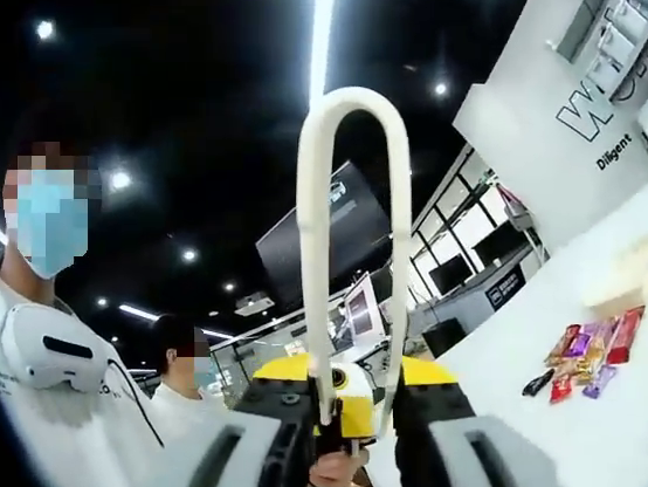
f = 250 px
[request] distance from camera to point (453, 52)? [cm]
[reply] 183.2
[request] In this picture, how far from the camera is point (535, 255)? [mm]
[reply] 1863
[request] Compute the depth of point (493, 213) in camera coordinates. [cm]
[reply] 306.5
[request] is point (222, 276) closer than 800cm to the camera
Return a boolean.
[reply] true
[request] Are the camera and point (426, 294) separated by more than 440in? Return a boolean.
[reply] false
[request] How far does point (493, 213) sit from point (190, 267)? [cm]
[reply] 483.2
